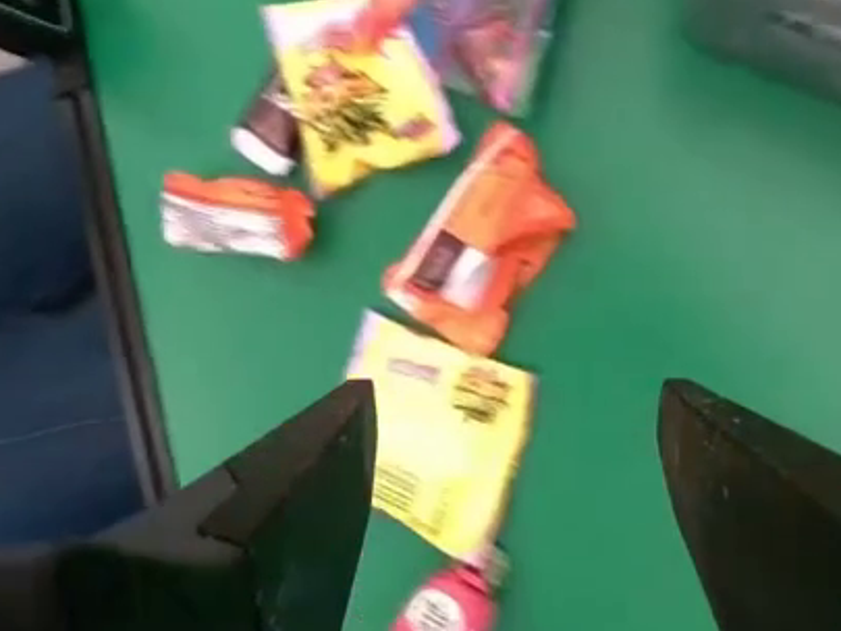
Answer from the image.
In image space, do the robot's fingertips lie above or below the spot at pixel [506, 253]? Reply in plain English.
The robot's fingertips appear below the spot at pixel [506, 253] in the image.

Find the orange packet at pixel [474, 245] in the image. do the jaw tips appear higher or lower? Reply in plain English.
In the image, the jaw tips appear lower than the orange packet at pixel [474, 245].

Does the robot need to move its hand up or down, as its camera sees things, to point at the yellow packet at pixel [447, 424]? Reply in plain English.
Shift down, then it points at the yellow packet at pixel [447, 424].

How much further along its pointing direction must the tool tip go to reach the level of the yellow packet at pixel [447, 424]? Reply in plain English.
Close to 13.4 cm.

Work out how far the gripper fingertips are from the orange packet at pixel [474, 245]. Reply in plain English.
Approximately 14.9 cm.

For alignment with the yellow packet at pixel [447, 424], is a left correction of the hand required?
Yes.

